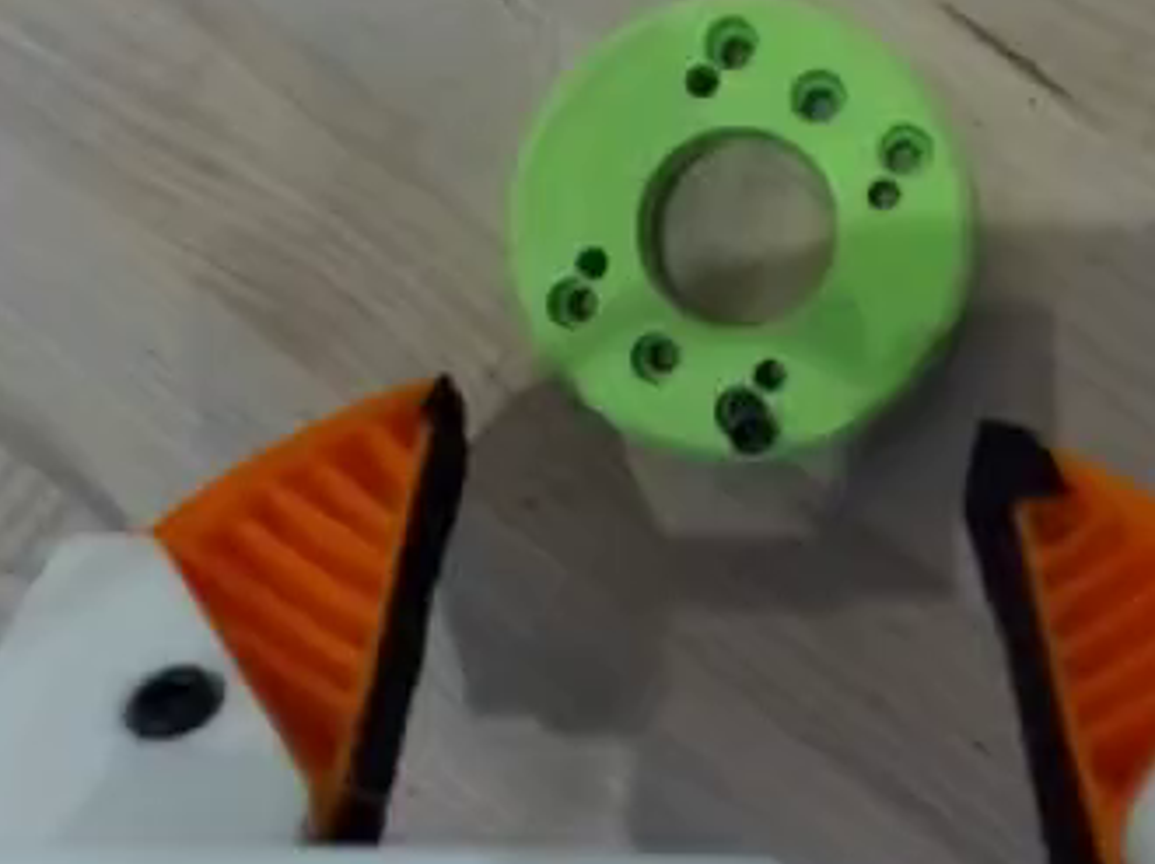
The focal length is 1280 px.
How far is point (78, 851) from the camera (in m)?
0.117
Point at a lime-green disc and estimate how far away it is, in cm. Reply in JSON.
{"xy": [736, 64], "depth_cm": 24.7}
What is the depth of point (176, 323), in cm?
27.2
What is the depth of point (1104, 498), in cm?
19.2
